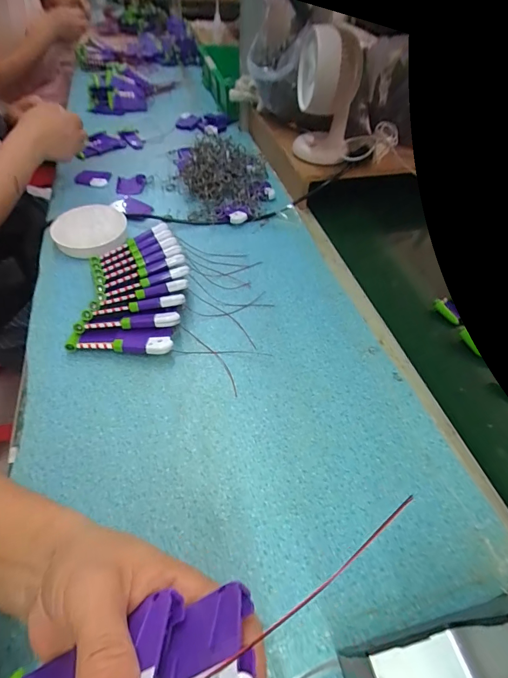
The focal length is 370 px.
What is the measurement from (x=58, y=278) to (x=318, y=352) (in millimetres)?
375

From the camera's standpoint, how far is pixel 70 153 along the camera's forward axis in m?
0.681

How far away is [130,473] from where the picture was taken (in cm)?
34.4

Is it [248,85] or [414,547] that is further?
[248,85]

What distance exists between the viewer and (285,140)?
79.0 centimetres

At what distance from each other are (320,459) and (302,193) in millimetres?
502

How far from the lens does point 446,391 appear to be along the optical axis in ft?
1.421

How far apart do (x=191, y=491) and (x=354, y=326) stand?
291 millimetres

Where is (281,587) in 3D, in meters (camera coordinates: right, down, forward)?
(0.022, 0.197, 0.290)

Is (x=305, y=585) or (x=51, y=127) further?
(x=51, y=127)

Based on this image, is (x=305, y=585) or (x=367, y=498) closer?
(x=305, y=585)

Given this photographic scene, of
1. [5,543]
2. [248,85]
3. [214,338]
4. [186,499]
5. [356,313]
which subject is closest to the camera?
[5,543]

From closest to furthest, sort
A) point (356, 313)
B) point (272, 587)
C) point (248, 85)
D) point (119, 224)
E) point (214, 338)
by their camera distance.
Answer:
point (272, 587)
point (214, 338)
point (356, 313)
point (119, 224)
point (248, 85)

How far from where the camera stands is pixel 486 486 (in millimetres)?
356

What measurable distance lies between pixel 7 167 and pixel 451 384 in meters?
0.772

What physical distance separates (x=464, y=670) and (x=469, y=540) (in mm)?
140

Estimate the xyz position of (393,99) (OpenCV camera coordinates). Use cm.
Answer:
(29.7, -51.1, 78.1)

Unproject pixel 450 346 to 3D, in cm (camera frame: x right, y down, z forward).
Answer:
(27.0, 1.1, 50.0)

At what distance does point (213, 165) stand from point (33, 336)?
44.8 cm

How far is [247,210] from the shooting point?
0.660 m

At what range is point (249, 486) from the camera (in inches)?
13.35

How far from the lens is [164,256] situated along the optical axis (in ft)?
1.620

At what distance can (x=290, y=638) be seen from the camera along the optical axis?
0.883 feet
